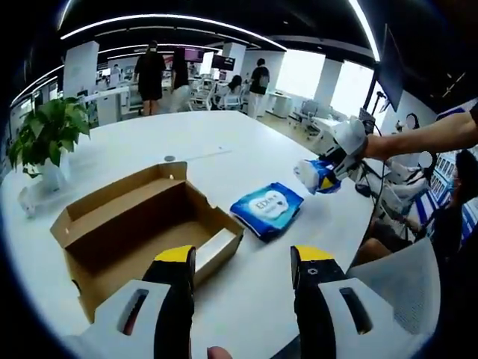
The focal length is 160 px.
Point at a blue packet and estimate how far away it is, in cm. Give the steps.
Location: (267, 209)
Edge pixels: (252, 192), (288, 225)
Apparent size = sqrt((288 - 252)^2 + (225 - 192)^2) = 49 px
True size ≈ 11.9 cm
Distance = focal length * true size / apparent size = 160 * 11.9 / 49 = 38.9 cm
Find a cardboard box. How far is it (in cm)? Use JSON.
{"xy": [113, 231], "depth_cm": 19.1}
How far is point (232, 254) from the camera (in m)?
0.28
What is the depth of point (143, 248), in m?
0.24
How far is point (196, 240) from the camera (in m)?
0.29
